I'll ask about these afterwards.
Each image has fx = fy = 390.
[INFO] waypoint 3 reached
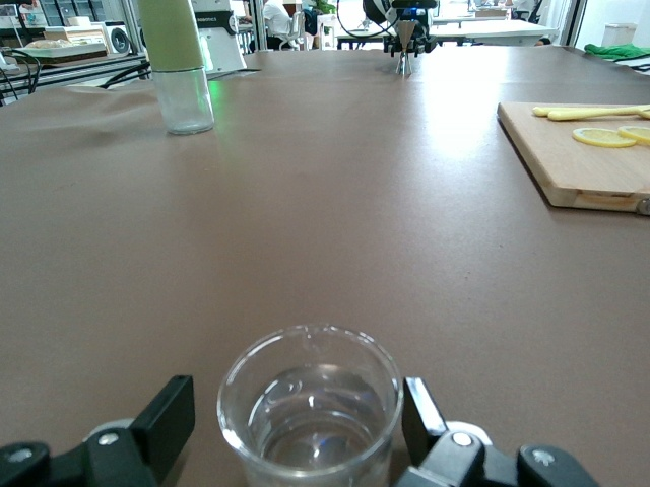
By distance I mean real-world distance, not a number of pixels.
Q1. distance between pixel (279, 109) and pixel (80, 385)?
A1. ~573mm

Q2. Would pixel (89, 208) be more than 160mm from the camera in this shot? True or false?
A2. true

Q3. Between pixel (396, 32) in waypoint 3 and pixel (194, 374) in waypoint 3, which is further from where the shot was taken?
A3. Pixel (396, 32) in waypoint 3 is the farther one.

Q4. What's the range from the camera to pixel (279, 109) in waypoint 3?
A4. Roughly 669mm from the viewpoint.

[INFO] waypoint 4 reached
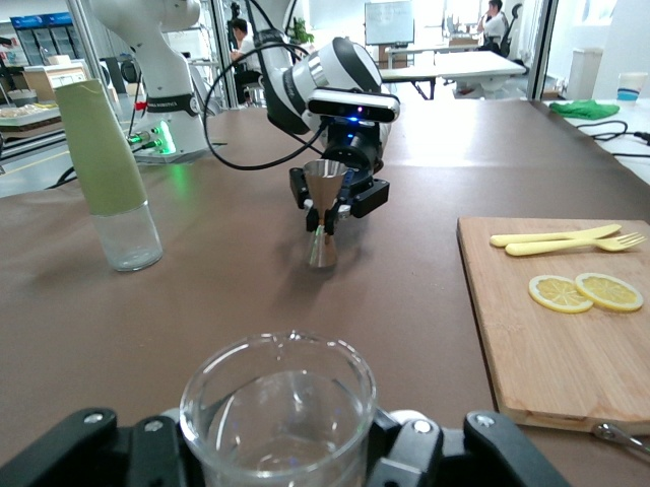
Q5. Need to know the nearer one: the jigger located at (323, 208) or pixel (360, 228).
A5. It's the jigger located at (323, 208).

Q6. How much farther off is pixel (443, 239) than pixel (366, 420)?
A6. About 430mm.

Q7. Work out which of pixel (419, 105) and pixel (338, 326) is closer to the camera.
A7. Pixel (338, 326), by the look of it.

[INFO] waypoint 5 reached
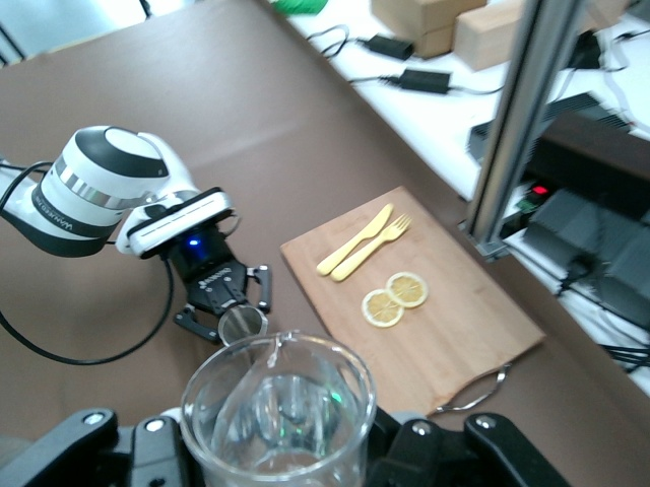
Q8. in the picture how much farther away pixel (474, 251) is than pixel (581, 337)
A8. I'd say 93mm.

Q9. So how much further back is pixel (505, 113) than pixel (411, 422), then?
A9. Around 319mm, I think.

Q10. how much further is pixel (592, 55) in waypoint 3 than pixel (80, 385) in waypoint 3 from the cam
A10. Around 969mm deeper.

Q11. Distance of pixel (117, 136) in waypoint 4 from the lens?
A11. Approximately 468mm.

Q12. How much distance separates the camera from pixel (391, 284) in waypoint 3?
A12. Its depth is about 238mm.

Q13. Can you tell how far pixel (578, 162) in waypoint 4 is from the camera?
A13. Roughly 782mm.

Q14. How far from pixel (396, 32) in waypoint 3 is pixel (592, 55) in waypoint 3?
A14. Close to 642mm.

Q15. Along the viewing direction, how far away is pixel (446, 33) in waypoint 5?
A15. Somewhere near 915mm.

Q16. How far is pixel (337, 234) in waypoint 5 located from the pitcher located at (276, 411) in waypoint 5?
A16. About 516mm, straight-line.

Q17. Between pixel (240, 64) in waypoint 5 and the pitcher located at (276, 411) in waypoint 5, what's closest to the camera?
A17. It looks like the pitcher located at (276, 411) in waypoint 5 is nearer.

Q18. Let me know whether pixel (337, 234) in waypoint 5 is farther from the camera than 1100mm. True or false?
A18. false

